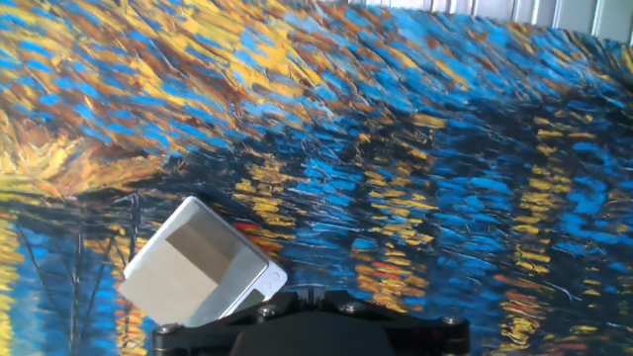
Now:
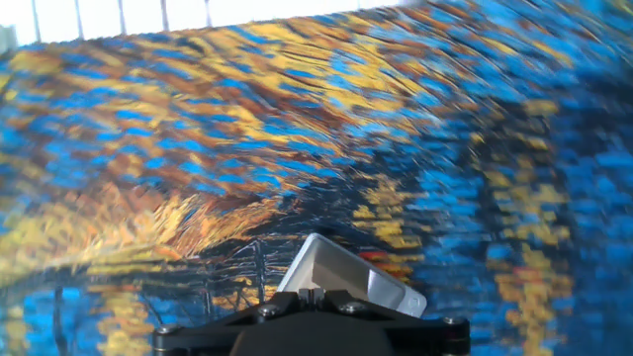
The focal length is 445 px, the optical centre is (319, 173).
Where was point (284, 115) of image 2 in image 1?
[185, 78]
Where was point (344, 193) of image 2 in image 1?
[230, 164]
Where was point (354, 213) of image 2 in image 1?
[236, 185]
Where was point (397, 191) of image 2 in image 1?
[280, 172]
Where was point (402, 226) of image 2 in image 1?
[279, 205]
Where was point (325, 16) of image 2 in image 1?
out of view
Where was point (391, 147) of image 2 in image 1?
[283, 130]
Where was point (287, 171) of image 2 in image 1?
[178, 133]
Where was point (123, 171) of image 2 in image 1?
[16, 101]
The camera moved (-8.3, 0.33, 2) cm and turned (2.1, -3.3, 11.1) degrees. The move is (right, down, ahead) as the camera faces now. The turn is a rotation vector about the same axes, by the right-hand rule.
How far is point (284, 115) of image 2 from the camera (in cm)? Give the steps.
Match in image 1: (185, 78)
Lens distortion: small
Without the rotation = (185, 78) rotated by (-2.1, 3.3, -11.1) degrees = (199, 121)
Parallax in x = 199 - 284 = -85 px
Pixels from centre = 199 - 319 = -120 px
Depth = (focal length * move right - pixels from centre * move ahead) / parallax = (445 * (-8.3) - (-120) * 2) / (-85) = (-3693.5 - (-240)) / (-85) = -3453.5 / (-85) = 40.6 cm
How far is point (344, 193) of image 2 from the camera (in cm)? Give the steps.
Match in image 1: (230, 164)
Lens distortion: small
Without the rotation = (230, 164) rotated by (-2.1, 3.3, -11.1) degrees = (258, 195)
Parallax in x = 258 - 344 = -86 px
Pixels from centre = 258 - 319 = -61 px
Depth = (focal length * move right - pixels from centre * move ahead) / parallax = (445 * (-8.3) - (-61) * 2) / (-86) = (-3693.5 - (-122)) / (-86) = -3571.5 / (-86) = 41.5 cm
